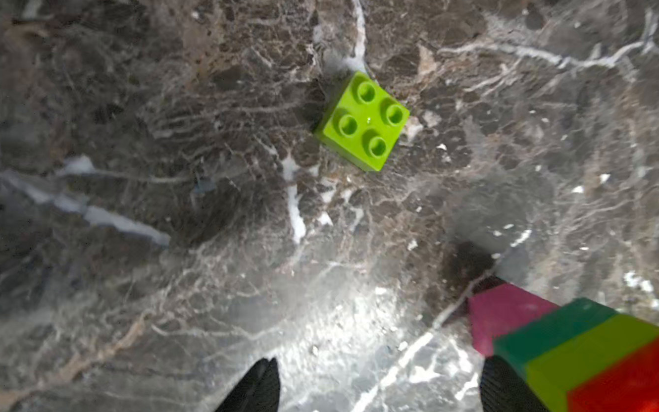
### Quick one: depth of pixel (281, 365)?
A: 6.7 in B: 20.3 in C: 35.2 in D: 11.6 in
A

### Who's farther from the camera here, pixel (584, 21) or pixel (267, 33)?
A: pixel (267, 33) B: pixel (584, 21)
B

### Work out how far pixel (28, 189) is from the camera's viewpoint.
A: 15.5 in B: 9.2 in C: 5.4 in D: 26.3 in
C

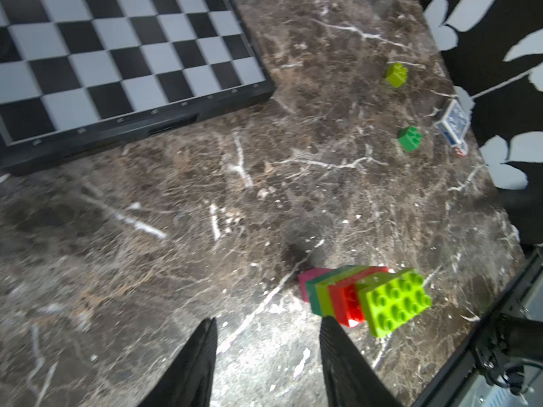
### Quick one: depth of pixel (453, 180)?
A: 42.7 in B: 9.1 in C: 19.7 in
C

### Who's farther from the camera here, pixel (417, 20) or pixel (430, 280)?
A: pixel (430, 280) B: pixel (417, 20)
B

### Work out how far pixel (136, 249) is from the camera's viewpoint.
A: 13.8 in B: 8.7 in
B

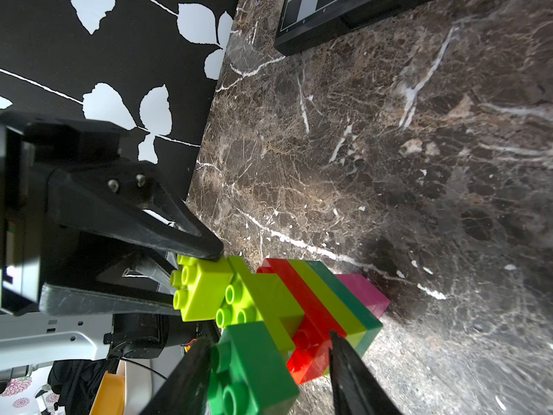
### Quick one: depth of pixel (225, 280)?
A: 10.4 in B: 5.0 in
B

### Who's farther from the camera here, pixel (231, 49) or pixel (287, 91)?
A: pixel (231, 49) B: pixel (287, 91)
A

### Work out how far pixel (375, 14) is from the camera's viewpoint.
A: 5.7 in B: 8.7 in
B

